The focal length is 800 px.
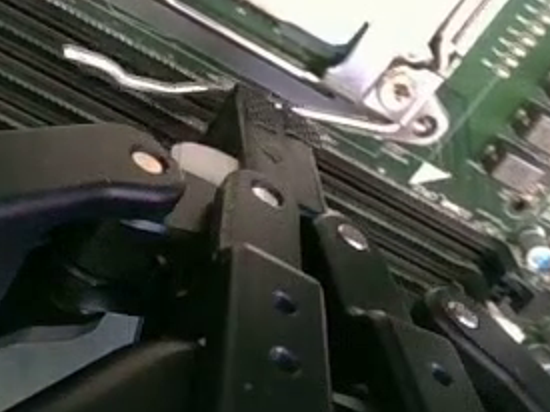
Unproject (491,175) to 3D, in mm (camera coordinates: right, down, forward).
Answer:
(47, -7, 179)

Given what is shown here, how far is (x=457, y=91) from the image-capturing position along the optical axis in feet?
0.569

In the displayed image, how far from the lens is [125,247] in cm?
10.5

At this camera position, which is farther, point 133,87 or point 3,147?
point 133,87

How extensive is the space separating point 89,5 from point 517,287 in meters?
0.113

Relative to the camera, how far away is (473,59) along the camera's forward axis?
0.557 ft

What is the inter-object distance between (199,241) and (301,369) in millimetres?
33

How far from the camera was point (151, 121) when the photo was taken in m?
0.170

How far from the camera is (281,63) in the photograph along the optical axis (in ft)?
0.535

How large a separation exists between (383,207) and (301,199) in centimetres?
5.7

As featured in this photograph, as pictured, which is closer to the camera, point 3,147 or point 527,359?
point 3,147

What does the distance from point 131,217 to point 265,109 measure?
5.8cm

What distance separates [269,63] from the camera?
6.45 inches

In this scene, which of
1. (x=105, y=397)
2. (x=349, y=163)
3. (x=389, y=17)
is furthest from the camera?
(x=349, y=163)

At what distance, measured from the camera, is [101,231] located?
0.102 m

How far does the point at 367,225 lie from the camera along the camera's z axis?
0.188 meters

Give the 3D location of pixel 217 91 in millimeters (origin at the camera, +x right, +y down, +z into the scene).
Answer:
(-12, -24, 168)
